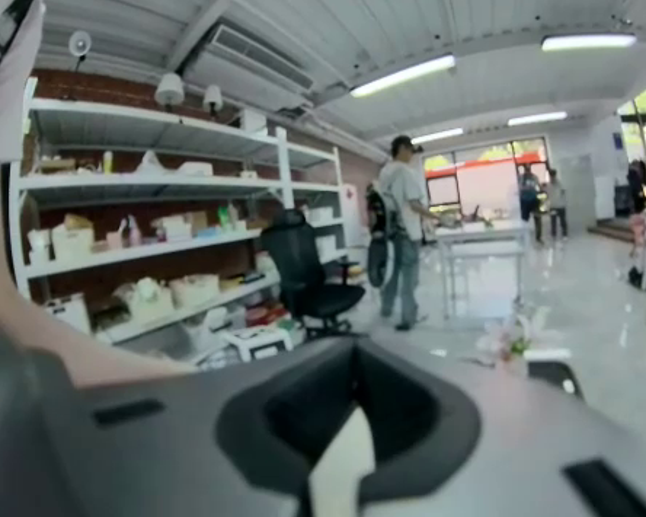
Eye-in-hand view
### For pixel <363, 107> and pixel <470, 179>, which is farther from the camera?
pixel <470, 179>

### For pixel <268, 188> and pixel <239, 134>, which is farther from the camera?
pixel <268, 188>

### For pixel <355, 105> and pixel <271, 72>, which is farther from the camera?
pixel <355, 105>

### How far away from the viewer does pixel <291, 184> sit (metres)? Leave out the unit.
2.17

